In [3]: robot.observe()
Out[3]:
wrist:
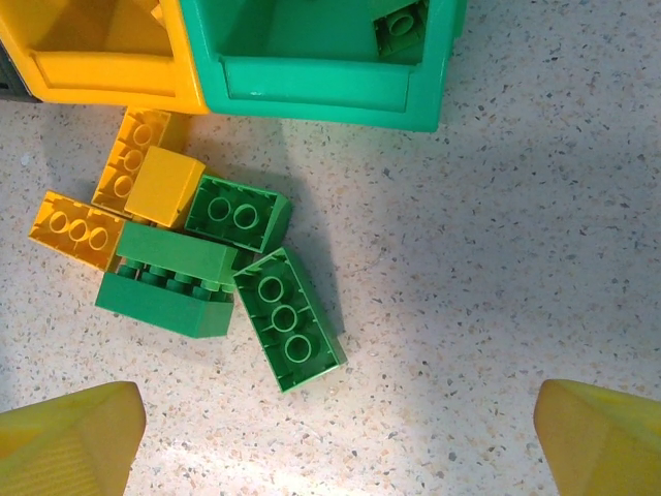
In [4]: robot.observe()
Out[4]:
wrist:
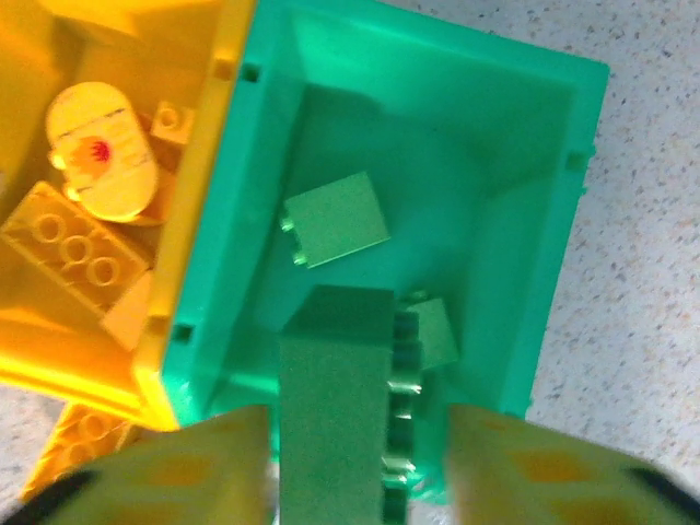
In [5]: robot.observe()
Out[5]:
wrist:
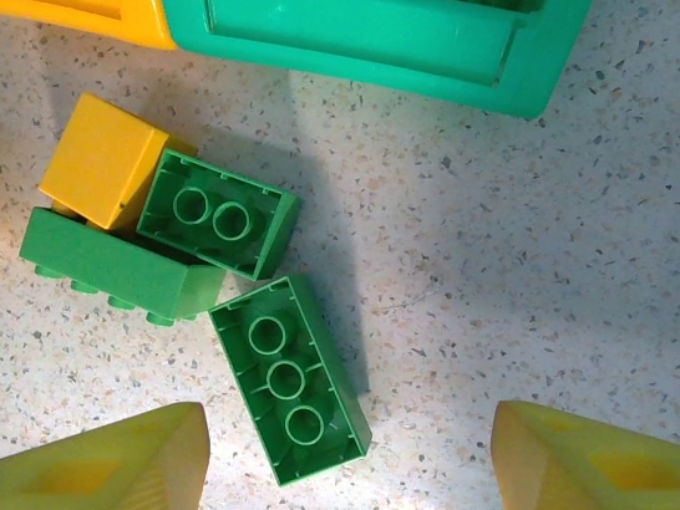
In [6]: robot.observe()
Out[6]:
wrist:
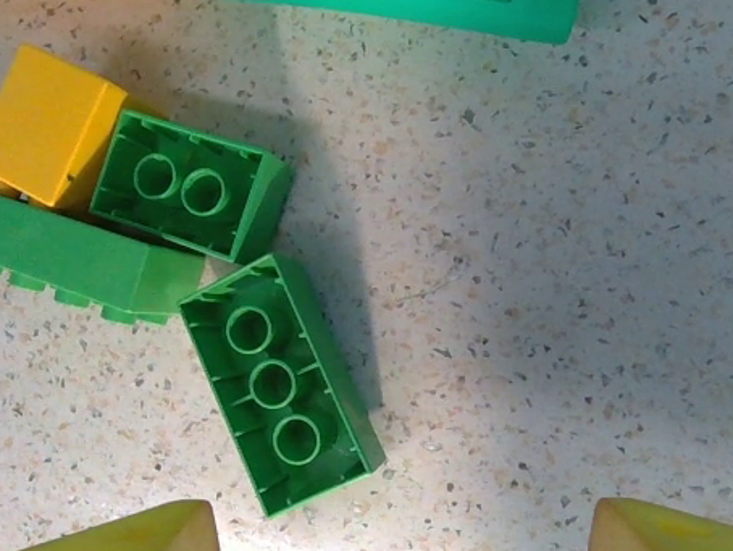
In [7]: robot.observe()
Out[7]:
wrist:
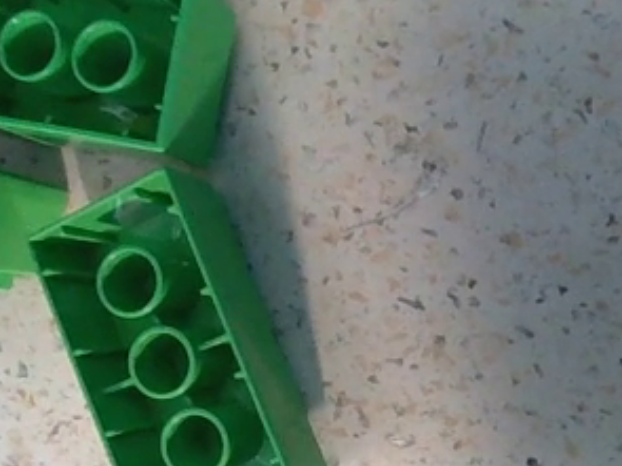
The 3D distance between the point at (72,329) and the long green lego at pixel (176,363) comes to 2.0 cm.
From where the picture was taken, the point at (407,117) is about 16.4 cm away.
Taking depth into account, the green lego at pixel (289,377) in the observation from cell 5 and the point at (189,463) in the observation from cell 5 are 8.5 cm apart.
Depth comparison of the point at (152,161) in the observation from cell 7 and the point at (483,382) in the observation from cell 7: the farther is the point at (152,161) in the observation from cell 7.
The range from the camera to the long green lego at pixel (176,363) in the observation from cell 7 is 15.8 cm.
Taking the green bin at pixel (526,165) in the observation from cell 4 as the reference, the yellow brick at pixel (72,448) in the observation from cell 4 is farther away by 3.6 cm.
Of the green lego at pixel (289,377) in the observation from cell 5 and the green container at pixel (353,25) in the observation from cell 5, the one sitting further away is the green lego.
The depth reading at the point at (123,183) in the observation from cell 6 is 18.9 cm.
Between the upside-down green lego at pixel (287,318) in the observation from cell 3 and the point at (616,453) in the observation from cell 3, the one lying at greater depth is the upside-down green lego at pixel (287,318) in the observation from cell 3.
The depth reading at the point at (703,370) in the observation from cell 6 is 16.2 cm.
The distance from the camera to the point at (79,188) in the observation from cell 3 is 26.6 cm.
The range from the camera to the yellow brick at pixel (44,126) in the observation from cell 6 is 18.0 cm.
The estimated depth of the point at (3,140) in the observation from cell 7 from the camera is 19.3 cm.
